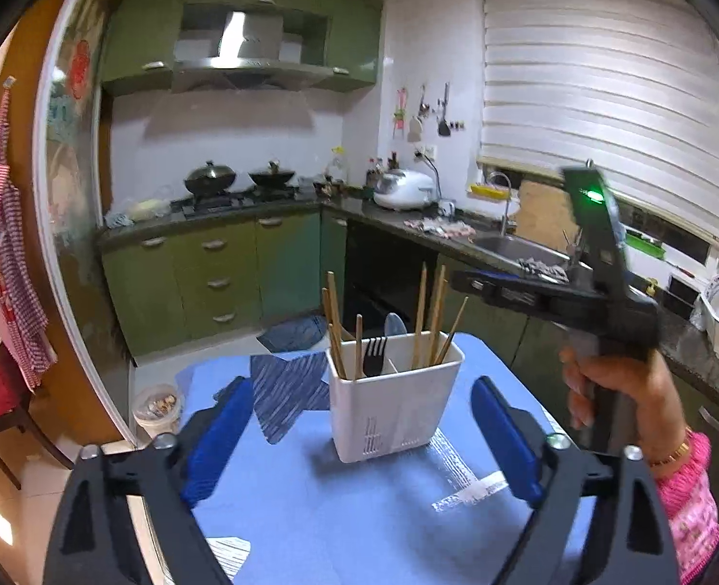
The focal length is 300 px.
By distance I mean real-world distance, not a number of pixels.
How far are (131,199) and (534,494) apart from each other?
6.316 feet

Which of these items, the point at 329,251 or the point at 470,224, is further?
the point at 329,251

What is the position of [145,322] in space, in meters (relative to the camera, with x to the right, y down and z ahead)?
(-1.179, 0.154, 1.316)

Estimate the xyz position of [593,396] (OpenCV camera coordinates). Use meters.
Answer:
(0.164, 0.071, 0.149)

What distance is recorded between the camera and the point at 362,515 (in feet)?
0.88

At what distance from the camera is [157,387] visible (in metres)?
1.04

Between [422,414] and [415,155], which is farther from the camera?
[415,155]

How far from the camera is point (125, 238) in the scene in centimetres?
109.0

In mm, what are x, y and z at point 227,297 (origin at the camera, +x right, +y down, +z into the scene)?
(-748, 23, 1570)

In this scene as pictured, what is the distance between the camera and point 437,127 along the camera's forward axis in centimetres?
151.2

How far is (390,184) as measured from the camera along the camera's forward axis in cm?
146.6

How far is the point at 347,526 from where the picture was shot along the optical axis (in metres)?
0.25

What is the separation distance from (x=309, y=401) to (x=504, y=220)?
116.9 cm

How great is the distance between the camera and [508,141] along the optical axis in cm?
125.7

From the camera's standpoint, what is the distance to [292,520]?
255mm

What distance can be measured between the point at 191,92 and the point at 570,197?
82.86 inches

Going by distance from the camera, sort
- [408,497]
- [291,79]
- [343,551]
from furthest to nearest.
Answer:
[291,79], [408,497], [343,551]

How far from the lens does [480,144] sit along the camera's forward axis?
1399 millimetres

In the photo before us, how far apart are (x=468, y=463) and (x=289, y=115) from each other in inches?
87.17

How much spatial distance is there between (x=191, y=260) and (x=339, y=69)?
144.7 centimetres

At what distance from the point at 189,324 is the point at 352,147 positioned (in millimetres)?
1664

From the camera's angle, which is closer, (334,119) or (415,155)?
(415,155)

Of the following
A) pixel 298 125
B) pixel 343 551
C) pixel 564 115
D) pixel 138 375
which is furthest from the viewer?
pixel 298 125
